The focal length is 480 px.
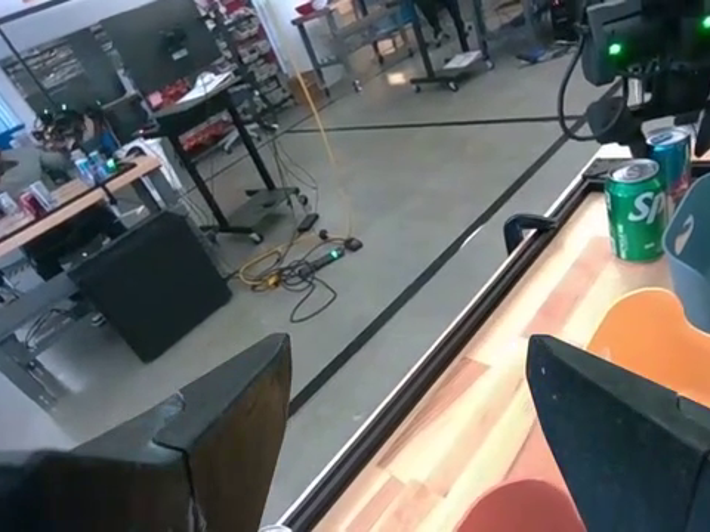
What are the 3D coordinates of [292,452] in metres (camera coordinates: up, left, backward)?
(-0.655, 0.219, -1.674)

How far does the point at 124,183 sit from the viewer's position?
2.525 metres

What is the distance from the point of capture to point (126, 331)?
7.969 ft

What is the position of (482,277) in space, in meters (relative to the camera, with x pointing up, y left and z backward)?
(-0.048, -0.557, -2.069)

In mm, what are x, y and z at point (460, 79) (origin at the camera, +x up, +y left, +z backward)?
(1775, -1006, -4523)

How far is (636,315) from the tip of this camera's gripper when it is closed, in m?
0.383

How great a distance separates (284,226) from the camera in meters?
3.268

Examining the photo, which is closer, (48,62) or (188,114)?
(188,114)

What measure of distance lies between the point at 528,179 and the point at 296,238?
1428 mm

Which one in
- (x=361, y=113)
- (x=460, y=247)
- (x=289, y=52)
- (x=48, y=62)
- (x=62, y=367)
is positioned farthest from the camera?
(x=289, y=52)

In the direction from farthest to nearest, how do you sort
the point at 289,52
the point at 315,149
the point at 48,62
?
the point at 289,52 → the point at 315,149 → the point at 48,62

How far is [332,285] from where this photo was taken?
2.464m

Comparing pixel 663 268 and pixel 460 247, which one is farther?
pixel 460 247

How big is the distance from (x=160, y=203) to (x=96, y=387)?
1.095m

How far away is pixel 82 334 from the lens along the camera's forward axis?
10.271 ft

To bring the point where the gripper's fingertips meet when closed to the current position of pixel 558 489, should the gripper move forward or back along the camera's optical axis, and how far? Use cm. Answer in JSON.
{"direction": "forward", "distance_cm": 19.7}

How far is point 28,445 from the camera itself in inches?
91.51

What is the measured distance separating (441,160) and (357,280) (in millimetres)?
1252

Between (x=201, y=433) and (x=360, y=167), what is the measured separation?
3.677m

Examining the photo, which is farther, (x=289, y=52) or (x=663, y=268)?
(x=289, y=52)

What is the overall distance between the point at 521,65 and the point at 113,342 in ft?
12.858

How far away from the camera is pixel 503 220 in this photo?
2363 mm

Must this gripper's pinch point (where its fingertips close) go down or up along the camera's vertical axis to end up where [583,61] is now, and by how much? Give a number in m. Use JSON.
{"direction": "up", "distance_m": 0.242}

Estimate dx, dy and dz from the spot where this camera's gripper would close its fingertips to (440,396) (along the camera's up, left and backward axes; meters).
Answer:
(-0.132, -0.086, -0.443)

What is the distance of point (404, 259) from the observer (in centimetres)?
241.8

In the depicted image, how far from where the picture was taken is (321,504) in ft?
1.584

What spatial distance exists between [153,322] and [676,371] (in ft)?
8.160
